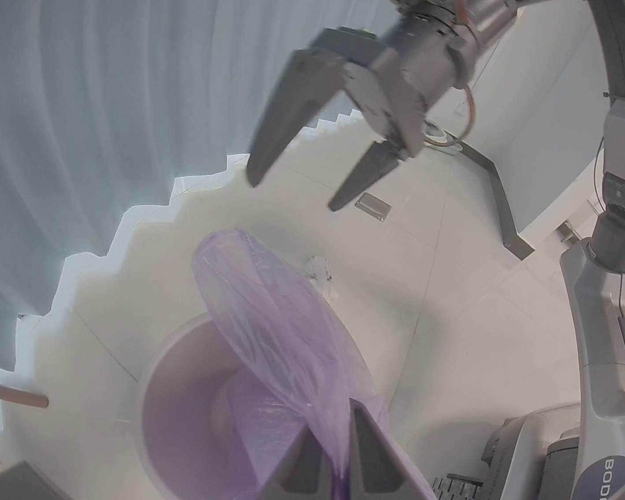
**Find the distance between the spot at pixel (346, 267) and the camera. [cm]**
The estimated depth of the spot at pixel (346, 267) from the camera is 60.4cm.

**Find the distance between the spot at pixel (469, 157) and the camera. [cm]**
The estimated depth of the spot at pixel (469, 157) from the camera is 150.3cm.

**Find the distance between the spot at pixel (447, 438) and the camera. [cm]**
The estimated depth of the spot at pixel (447, 438) from the camera is 34.7cm.

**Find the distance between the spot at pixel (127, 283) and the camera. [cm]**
The estimated depth of the spot at pixel (127, 283) from the camera is 44.9cm.

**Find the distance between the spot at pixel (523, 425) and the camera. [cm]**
The estimated depth of the spot at pixel (523, 425) from the camera is 20.5cm.

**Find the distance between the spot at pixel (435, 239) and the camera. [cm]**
The estimated depth of the spot at pixel (435, 239) from the camera is 75.7cm.

